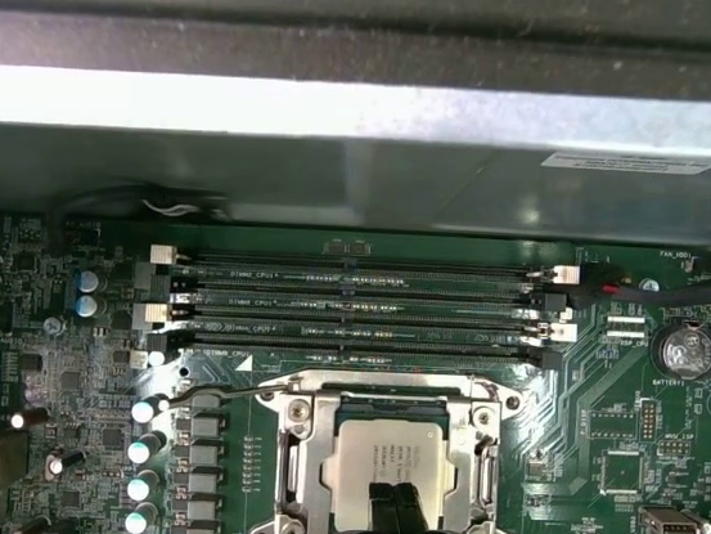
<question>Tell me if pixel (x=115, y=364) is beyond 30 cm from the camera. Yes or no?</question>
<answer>no</answer>
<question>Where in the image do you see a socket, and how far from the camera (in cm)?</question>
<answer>(x=369, y=408), 18.8 cm</answer>
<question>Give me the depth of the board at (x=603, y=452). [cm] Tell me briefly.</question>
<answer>Approximately 19.2 cm.</answer>
